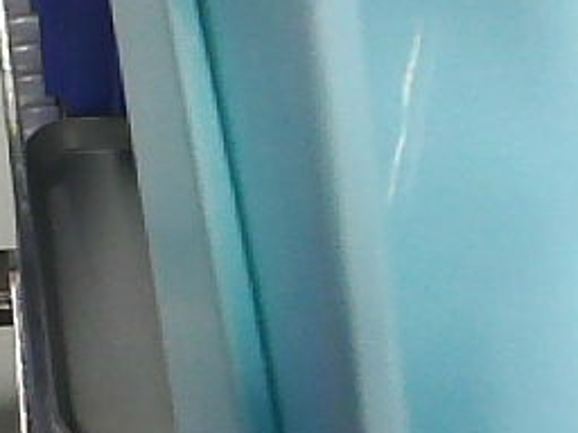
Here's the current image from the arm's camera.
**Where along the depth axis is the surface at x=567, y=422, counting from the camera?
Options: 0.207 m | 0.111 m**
0.207 m

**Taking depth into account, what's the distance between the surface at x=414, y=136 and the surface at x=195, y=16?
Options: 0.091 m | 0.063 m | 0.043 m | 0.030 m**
0.091 m

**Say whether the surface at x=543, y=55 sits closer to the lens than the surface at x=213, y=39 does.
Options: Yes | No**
No

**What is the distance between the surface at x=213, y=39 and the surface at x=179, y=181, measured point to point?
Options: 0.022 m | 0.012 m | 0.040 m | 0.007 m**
0.022 m

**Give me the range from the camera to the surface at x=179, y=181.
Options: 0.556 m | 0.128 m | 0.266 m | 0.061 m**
0.128 m

